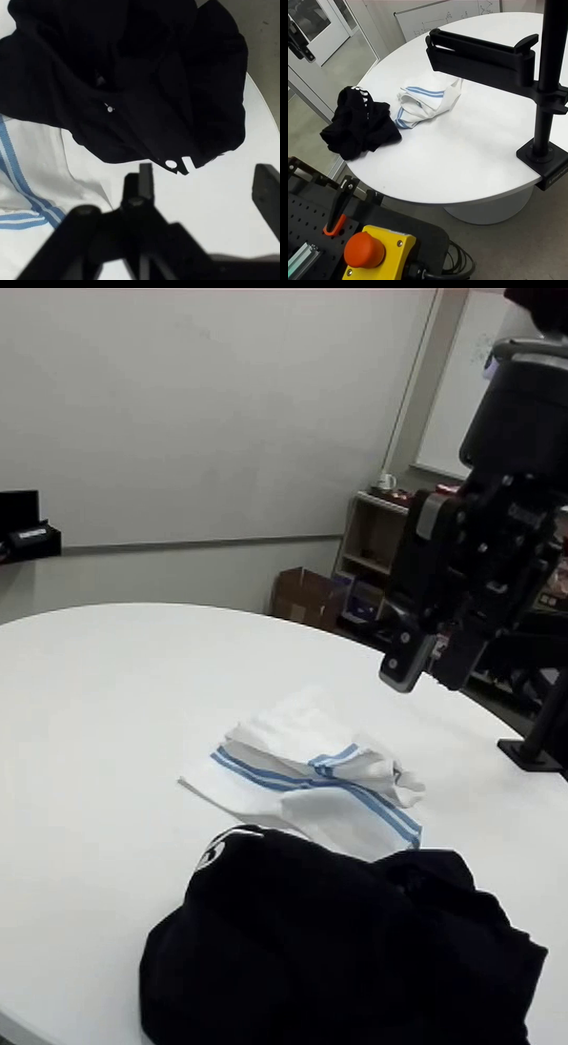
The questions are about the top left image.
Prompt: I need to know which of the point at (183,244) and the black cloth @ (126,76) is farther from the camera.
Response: the black cloth @ (126,76)

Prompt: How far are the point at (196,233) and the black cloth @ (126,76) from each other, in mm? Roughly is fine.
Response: about 321 millimeters

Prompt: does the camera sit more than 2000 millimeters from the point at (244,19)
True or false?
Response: false

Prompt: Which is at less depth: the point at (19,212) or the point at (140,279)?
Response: the point at (140,279)

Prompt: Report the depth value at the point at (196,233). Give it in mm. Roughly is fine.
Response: about 519 millimeters

